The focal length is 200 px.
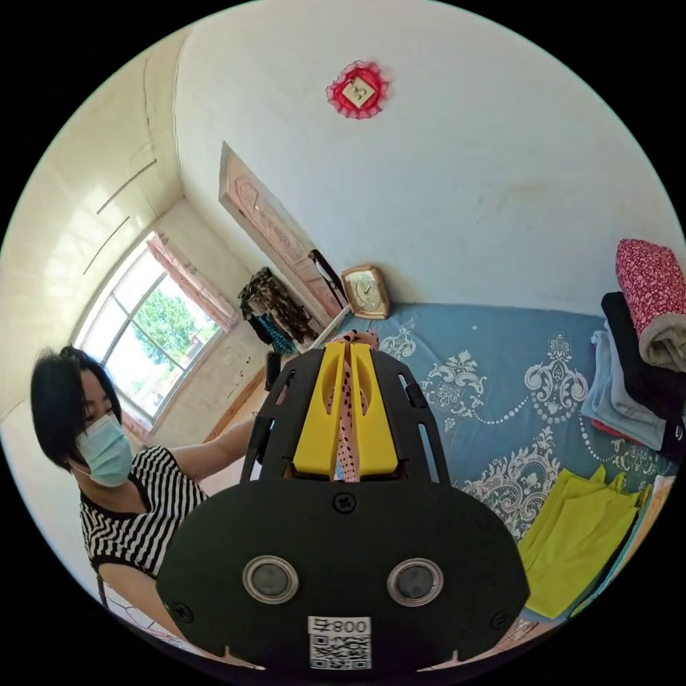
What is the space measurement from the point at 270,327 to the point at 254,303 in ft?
1.321

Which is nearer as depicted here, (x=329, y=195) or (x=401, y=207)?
(x=401, y=207)

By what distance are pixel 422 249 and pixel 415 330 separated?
0.368 metres

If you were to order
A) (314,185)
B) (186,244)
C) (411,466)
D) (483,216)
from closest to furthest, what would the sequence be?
1. (411,466)
2. (483,216)
3. (314,185)
4. (186,244)

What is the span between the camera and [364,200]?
72.8 cm

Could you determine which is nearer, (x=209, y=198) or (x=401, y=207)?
(x=401, y=207)

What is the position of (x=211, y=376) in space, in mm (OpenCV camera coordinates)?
(-1990, 396, 2670)

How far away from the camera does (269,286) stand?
2141mm

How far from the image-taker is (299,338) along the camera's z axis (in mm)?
2365

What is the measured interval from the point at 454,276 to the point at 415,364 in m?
0.412

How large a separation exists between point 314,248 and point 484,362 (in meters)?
1.271

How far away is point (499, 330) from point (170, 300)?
3711 mm

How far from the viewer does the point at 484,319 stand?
0.684 meters

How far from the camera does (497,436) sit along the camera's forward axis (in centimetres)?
41.4

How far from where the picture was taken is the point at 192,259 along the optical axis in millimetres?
2300

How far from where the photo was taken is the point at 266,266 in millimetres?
2186

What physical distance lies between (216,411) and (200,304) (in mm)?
1663

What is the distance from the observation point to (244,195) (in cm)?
134.5

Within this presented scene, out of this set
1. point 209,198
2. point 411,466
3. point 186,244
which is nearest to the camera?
point 411,466

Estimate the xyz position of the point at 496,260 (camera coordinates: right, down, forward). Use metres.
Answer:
(0.554, -0.319, 0.544)

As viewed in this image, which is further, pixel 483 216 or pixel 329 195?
pixel 329 195

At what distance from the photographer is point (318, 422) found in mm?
73

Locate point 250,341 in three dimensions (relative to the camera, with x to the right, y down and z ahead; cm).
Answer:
(-139.4, -13.8, 288.6)
